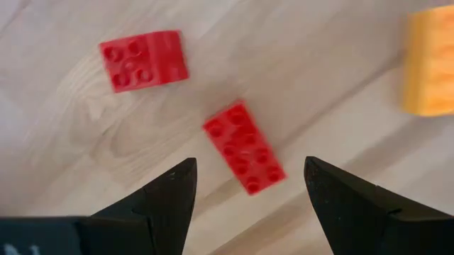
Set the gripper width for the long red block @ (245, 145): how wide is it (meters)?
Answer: Best guess: 0.031 m.
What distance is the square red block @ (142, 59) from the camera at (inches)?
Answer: Close to 5.5 in.
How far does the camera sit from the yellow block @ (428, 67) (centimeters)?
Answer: The yellow block @ (428, 67) sits about 13.5 cm away.
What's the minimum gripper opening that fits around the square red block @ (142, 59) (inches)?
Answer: I'd estimate 1.2 in.
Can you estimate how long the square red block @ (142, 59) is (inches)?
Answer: Estimated 1.9 in.
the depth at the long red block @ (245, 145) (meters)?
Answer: Close to 0.157 m.
